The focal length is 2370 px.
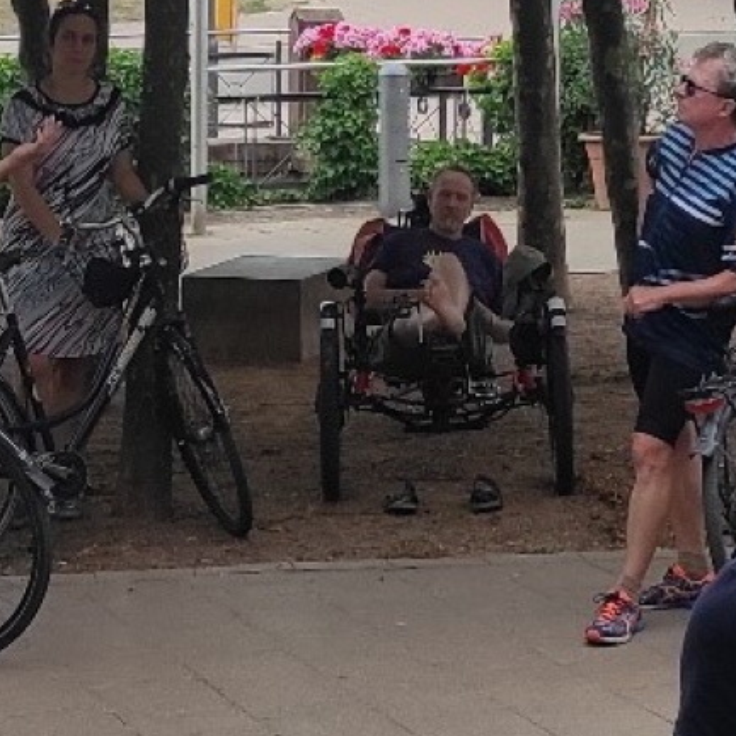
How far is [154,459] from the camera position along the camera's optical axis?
25.6 feet

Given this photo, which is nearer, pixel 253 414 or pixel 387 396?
pixel 387 396

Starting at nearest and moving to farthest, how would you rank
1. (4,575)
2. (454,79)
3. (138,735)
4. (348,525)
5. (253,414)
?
(138,735) → (4,575) → (348,525) → (253,414) → (454,79)

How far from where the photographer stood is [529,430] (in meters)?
9.50

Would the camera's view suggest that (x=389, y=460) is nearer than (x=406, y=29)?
Yes

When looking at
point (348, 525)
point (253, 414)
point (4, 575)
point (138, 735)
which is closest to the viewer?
point (138, 735)

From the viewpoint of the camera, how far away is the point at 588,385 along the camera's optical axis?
1056 cm

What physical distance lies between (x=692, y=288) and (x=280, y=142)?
43.6 feet

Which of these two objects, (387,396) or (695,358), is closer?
(695,358)

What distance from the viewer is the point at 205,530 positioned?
775 centimetres

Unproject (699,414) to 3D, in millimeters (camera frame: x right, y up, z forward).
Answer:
(894, -126, 6392)

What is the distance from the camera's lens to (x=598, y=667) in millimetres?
6228

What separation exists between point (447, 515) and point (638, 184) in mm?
3136

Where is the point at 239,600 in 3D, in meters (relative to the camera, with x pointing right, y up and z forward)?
(-0.37, -0.67, 6.86)

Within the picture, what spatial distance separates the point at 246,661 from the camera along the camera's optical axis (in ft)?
20.5

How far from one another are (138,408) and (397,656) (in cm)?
181

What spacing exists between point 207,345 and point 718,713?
892 cm

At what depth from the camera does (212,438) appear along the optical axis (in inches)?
297

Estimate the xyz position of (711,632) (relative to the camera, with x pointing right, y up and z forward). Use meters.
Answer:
(0.32, -0.25, 2.24)

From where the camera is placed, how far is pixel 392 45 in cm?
2012

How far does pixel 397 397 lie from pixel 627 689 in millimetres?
2488

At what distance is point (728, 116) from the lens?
20.7 ft

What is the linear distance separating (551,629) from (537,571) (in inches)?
26.8
